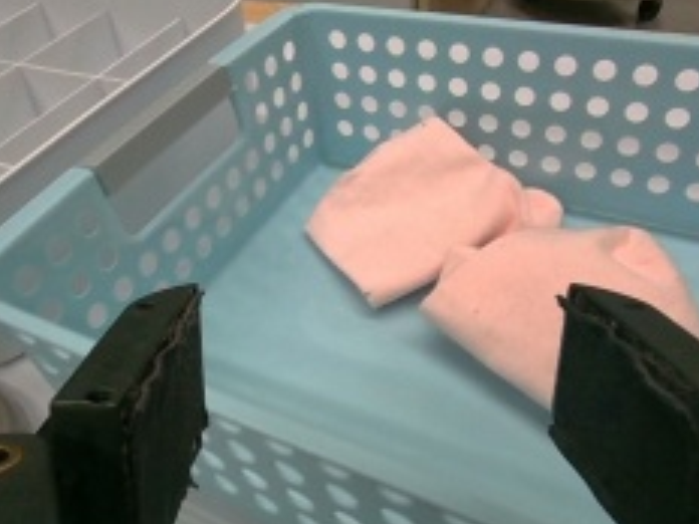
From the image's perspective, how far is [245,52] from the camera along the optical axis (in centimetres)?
28.2

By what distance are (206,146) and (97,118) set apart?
0.149 feet

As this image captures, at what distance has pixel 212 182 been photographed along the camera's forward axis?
0.279m

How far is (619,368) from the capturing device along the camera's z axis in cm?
8.7

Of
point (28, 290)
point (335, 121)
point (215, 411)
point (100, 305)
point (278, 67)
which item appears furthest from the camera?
point (335, 121)

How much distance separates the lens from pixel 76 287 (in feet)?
0.740

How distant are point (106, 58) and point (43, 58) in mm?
48

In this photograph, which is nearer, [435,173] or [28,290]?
[28,290]

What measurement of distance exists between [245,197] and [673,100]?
18.0cm

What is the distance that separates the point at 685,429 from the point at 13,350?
0.875 ft

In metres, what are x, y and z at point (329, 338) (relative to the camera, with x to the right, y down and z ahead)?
(-0.008, 0.031, 0.263)

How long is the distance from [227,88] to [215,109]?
0.035 ft

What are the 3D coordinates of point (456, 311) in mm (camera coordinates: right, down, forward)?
(38, 18, 236)

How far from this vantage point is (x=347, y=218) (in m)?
0.298

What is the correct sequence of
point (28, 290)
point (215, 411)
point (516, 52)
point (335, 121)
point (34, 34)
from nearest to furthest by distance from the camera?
point (215, 411) < point (28, 290) < point (516, 52) < point (335, 121) < point (34, 34)

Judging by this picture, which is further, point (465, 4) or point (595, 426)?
point (465, 4)

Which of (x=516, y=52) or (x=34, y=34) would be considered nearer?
(x=516, y=52)

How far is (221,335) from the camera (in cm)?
26.9

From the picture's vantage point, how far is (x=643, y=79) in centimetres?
25.8

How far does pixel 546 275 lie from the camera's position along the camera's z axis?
233 mm

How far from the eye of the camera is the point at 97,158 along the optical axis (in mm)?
230

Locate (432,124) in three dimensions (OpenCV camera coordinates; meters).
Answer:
(0.037, -0.061, 0.298)

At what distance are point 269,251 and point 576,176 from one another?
14.2 cm
